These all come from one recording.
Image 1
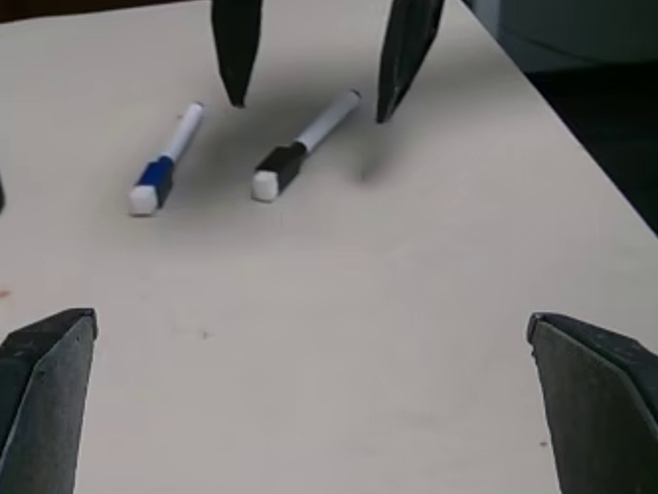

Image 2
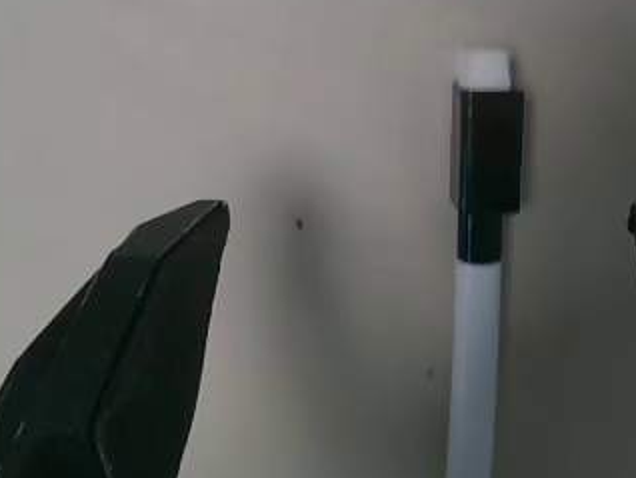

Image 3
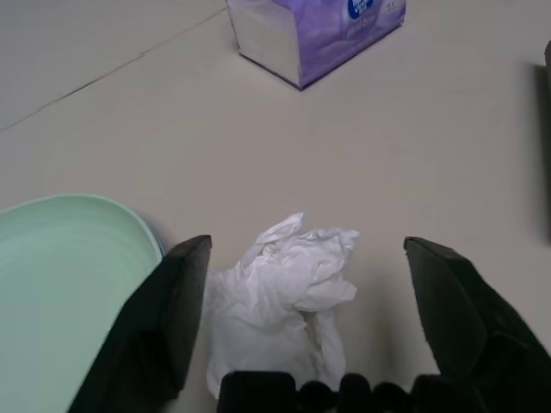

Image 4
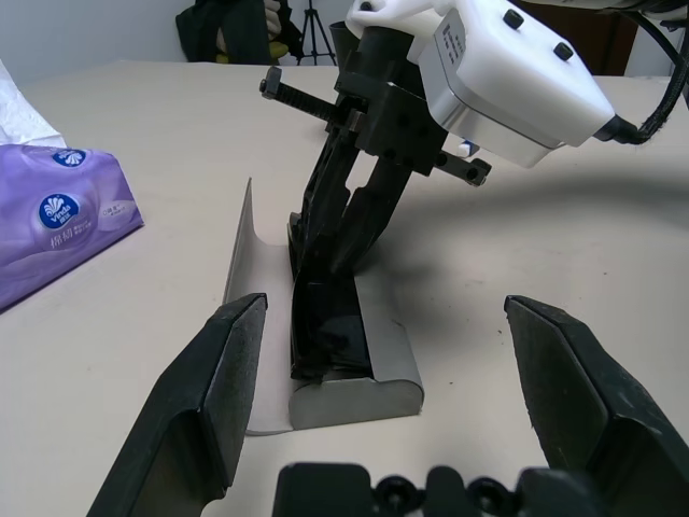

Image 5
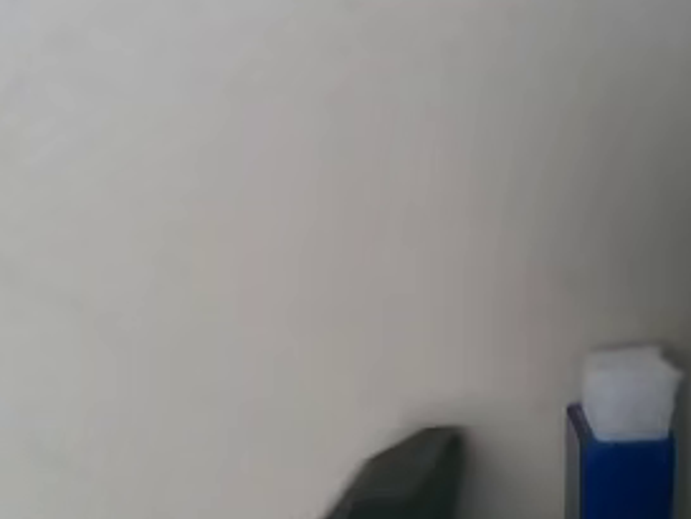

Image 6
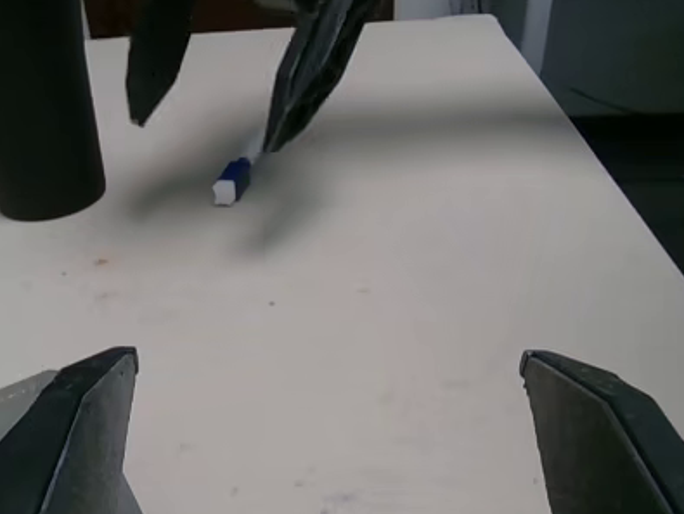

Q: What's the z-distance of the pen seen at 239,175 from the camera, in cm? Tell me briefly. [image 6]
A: About 35 cm from the camera.
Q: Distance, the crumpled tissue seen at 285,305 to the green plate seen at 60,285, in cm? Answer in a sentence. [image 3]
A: It's about 14 cm.
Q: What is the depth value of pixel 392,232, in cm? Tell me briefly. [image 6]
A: 32 cm, roughly.
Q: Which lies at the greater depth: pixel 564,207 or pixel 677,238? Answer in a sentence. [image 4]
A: Pixel 564,207 is the farther one.
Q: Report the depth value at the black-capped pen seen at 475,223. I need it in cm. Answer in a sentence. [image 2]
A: It's about 15 cm away.
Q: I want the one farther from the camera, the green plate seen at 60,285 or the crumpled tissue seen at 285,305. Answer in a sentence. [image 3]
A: The green plate, it's more distant.
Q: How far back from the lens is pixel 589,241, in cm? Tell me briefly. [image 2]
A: Estimated at 16 cm.
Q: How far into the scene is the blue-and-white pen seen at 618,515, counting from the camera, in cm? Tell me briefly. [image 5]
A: Maybe 11 cm.
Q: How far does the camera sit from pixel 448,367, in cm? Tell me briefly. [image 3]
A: Looks like 9 cm.
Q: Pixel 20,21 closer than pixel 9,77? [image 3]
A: No.
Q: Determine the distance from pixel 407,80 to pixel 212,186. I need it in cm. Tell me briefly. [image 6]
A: Around 20 cm.
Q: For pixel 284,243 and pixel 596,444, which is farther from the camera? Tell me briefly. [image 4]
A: Farther: pixel 284,243
